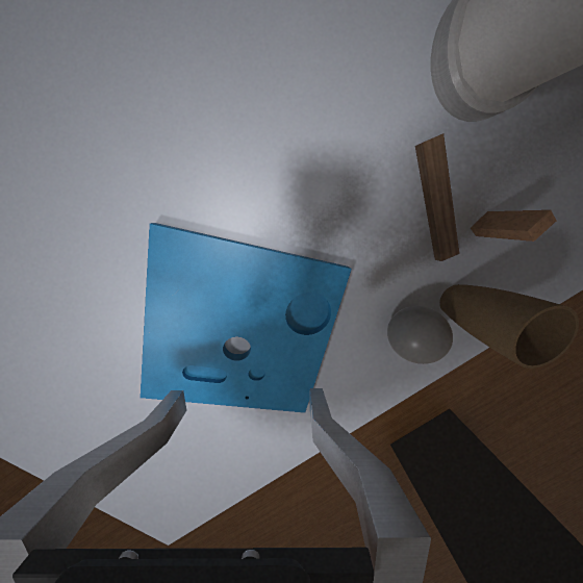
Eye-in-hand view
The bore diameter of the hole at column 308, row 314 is 4.5 cm.
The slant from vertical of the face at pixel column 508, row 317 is 1 degree.
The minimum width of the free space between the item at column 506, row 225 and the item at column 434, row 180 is 2.1 cm.
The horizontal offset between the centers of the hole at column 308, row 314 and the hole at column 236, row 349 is 7.8 cm.
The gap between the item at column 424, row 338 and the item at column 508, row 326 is 1.1 cm.
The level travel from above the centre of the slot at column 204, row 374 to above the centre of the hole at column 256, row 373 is 5.1 cm.
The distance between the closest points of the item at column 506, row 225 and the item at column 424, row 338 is 8.3 cm.
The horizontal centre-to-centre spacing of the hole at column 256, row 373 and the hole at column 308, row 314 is 8.3 cm.
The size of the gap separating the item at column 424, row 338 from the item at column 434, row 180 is 4.7 cm.
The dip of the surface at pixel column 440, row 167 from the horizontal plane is 0 degrees.
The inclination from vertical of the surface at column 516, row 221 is 0 degrees.
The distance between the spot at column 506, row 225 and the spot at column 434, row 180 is 7.1 cm.
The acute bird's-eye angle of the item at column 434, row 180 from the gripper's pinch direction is 69 degrees.
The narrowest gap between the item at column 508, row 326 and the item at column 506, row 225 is 4.2 cm.
